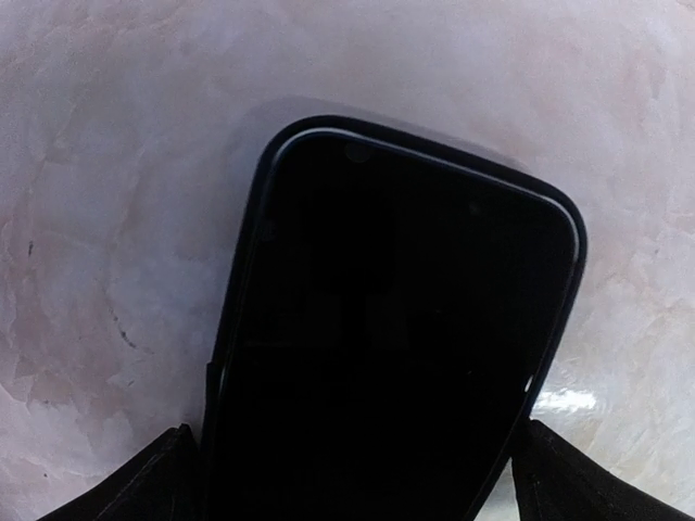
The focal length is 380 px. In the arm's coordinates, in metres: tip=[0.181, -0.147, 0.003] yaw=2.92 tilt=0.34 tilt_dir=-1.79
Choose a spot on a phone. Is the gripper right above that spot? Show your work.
Phone: pixel (406, 271)
Spot straight below the gripper: (353, 451)
Error right in the image ≈ 0.013 m
Error up in the image ≈ 0.049 m
Image right, in the arm's axes = (cos(yaw), sin(yaw)) = (cos(2.92), sin(2.92)) = (-0.976, 0.220)
Image up, in the arm's axes = (-sin(yaw), cos(yaw)) = (-0.220, -0.976)
Move = error right × image right + error up × image up = 0.013 × (-0.976, 0.220) + 0.049 × (-0.220, -0.976) = (-0.023, -0.045) m
Target = tip + move = (0.181, -0.147) + (-0.023, -0.045) = (0.158, -0.192) m
Length of the move = √((-0.023)² + (-0.045)²) = 0.051 m
Lined up (within 0.02 m)? 0.051 ≥ 0.02, so no
